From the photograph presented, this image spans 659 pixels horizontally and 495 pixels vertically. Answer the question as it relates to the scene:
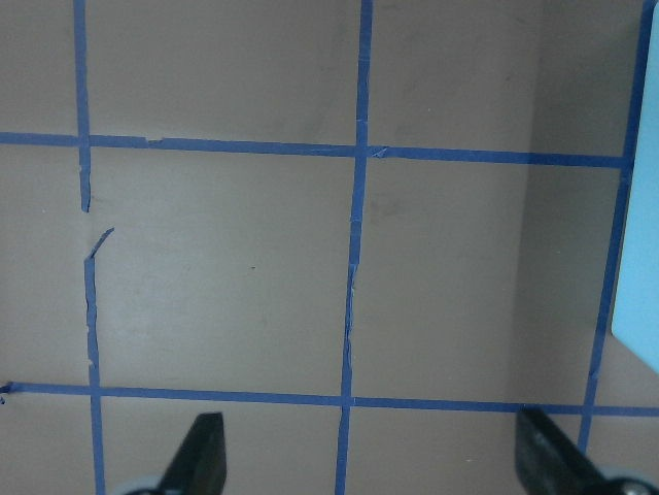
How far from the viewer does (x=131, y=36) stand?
1.336 feet

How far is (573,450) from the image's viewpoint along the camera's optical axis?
4.65 inches

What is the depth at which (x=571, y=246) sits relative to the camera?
441mm

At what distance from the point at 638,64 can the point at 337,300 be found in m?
0.337

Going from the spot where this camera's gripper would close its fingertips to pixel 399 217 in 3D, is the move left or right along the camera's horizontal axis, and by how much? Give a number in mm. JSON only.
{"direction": "right", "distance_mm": 47}

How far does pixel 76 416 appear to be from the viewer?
47.5 cm

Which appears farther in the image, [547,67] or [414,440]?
[414,440]

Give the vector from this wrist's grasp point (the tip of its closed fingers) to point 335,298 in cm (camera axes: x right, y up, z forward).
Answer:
(-1.1, 0.9, 29.2)

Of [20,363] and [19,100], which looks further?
[20,363]

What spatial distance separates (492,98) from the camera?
416 millimetres

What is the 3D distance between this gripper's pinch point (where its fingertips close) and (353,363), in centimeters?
30.9

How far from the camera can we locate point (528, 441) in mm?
135

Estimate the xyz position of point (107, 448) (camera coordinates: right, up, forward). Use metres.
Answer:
(-0.232, -0.207, 0.482)

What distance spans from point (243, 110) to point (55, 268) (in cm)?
23.2

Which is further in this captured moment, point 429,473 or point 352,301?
point 429,473

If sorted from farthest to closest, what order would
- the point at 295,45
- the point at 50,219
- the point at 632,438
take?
the point at 632,438, the point at 50,219, the point at 295,45

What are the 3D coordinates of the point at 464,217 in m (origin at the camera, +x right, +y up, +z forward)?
(0.118, 0.025, 0.436)

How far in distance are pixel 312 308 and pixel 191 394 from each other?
15.0cm

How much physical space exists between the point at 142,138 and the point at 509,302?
36.9 centimetres

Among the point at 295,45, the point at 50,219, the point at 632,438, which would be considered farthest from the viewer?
the point at 632,438

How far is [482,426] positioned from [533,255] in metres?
0.179

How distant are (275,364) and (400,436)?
5.73 inches

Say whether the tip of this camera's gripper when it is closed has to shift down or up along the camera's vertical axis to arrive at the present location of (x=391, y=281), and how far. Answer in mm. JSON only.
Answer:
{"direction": "up", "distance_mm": 25}

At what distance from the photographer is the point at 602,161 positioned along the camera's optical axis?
1.398 ft

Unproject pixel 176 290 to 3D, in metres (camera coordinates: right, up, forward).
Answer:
(-0.151, -0.044, 0.450)

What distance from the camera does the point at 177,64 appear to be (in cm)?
41.1

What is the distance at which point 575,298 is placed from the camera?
0.450 metres
